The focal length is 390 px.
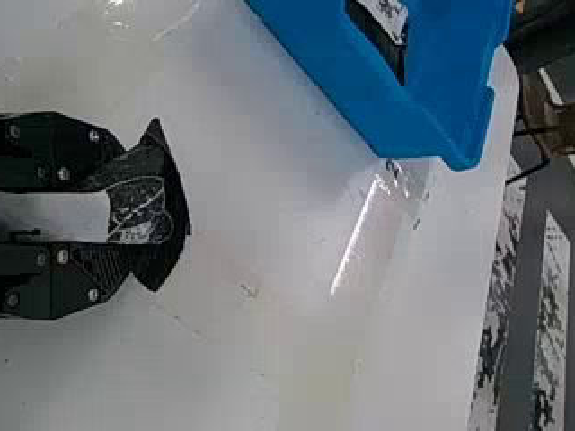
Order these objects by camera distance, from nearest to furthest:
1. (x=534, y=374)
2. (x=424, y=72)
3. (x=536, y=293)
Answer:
(x=424, y=72) → (x=534, y=374) → (x=536, y=293)

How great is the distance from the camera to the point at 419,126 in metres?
0.290

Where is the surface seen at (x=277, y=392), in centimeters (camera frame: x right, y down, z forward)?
(-0.6, 11.1, 24.4)

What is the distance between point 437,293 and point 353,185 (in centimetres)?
14.1

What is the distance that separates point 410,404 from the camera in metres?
0.322

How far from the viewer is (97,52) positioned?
20.8cm

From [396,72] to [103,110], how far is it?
25.9 centimetres

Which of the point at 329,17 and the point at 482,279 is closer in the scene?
the point at 329,17

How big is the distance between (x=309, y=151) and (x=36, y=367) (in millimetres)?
222

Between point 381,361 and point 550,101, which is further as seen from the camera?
point 550,101

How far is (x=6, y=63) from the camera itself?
0.584ft

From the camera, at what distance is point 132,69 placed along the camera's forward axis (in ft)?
0.721

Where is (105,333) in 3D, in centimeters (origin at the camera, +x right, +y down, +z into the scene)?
(-9.0, 5.8, 18.6)

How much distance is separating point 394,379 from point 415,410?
0.118ft

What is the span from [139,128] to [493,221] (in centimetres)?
42.9

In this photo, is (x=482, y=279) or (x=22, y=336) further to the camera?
(x=482, y=279)

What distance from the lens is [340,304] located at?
0.963 ft

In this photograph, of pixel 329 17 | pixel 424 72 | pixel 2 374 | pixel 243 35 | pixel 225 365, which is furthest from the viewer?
pixel 424 72

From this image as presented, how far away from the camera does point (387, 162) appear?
0.369m

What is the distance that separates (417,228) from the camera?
37.8 cm

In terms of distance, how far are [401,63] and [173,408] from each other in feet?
1.084

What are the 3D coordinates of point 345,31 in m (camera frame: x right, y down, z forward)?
(0.037, -0.119, 0.252)

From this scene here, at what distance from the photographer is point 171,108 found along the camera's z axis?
0.232 m
